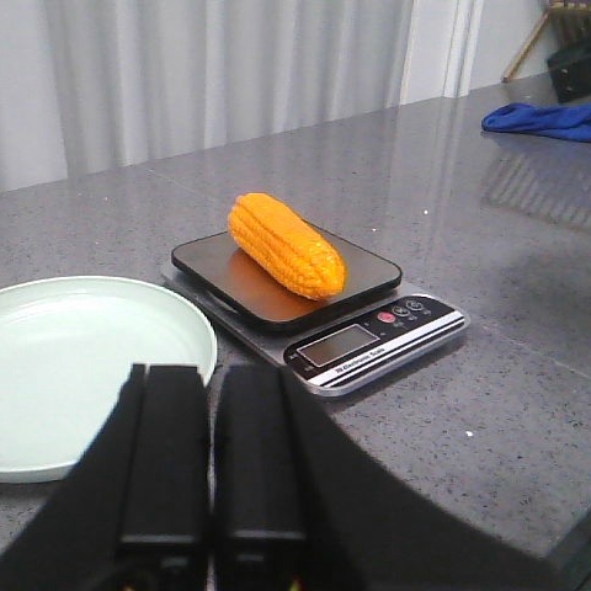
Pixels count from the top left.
Is the orange-yellow corn's width under 2 centimetres? Write 1 for yes and 0 for no.
Answer:
0
closer one? the silver kitchen scale / the blue cloth
Answer:
silver kitchen scale
What is the distance between the camera and the orange-yellow corn, in centimetres? Digits only.
Answer:
45
